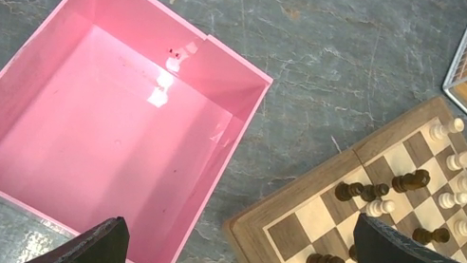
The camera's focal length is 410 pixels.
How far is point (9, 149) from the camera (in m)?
0.298
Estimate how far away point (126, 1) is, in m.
0.296
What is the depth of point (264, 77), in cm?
30.6
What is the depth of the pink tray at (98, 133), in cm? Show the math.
Actual span ~ 17.6 cm
Edges: (46, 219), (162, 4)
Span in the image = sqrt((162 - 46)**2 + (219 - 4)**2) = 244 px
Distance from the camera = focal length * actual span / span in the image = 410 * 17.6 / 244 = 29.6 cm
